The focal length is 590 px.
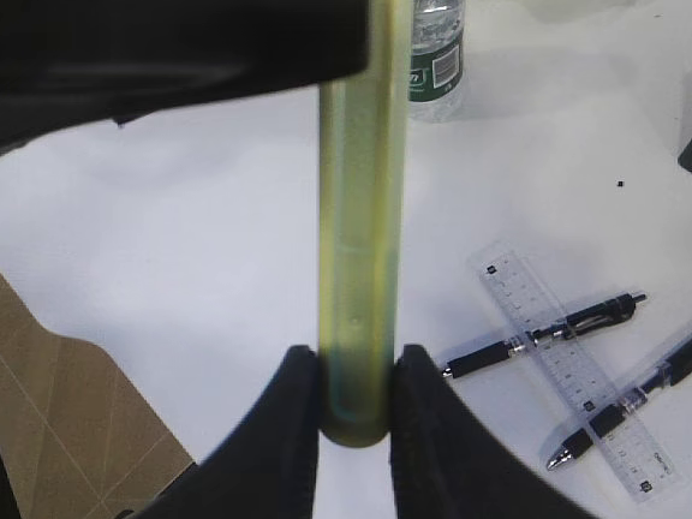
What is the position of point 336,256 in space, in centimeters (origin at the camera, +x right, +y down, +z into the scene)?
(-0.1, -0.1, 9.7)

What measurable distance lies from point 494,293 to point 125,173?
1.021 feet

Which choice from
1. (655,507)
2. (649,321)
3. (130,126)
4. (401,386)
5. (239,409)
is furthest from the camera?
(130,126)

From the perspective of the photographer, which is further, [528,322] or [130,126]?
[130,126]

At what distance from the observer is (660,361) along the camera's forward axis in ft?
1.19

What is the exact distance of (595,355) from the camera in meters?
0.37

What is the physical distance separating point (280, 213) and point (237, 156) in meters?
0.07

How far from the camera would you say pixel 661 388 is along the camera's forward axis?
1.165 ft

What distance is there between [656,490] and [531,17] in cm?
34.9

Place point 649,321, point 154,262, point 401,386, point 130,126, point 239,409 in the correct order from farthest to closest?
point 130,126 → point 154,262 → point 239,409 → point 649,321 → point 401,386

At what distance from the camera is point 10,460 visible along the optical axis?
1293mm

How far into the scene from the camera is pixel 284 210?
1.477 feet

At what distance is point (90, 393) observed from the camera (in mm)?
1295

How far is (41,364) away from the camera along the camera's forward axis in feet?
4.42

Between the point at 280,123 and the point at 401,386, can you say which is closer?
the point at 401,386

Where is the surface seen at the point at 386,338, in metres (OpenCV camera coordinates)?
(0.007, 0.014, 0.103)

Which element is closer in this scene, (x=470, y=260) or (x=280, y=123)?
(x=470, y=260)

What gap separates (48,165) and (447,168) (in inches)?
13.25

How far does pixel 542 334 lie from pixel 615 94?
192 millimetres

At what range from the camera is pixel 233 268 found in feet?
1.45

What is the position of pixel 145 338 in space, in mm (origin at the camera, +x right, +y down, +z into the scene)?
(-145, 57, 437)

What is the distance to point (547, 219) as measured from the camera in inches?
16.03

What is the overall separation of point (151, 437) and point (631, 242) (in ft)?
3.57
